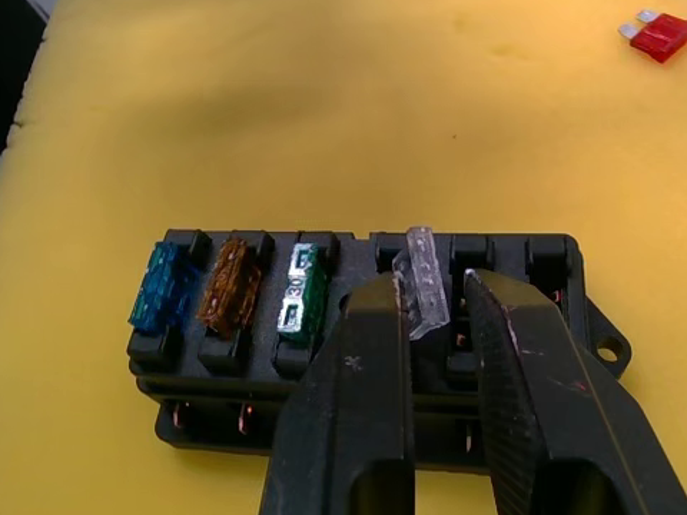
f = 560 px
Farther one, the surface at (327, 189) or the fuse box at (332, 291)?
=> The surface at (327, 189)
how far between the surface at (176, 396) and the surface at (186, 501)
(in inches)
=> Roughly 0.9 in
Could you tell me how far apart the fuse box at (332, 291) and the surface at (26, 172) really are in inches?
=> Roughly 5.0 in
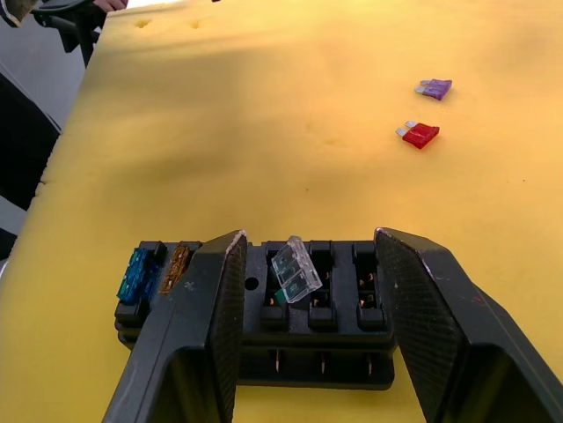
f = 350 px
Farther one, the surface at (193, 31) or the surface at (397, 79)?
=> The surface at (193, 31)
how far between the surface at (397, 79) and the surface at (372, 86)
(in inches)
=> Roughly 0.7 in
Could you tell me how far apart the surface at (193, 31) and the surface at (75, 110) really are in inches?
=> Roughly 5.0 in
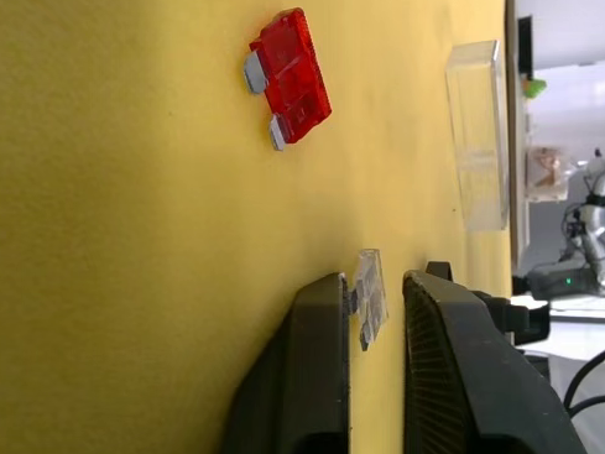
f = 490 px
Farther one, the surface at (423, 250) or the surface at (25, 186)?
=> The surface at (423, 250)
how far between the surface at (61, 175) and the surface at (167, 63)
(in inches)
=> Roughly 0.9 in
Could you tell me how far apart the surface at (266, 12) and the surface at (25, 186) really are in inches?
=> Roughly 2.2 in
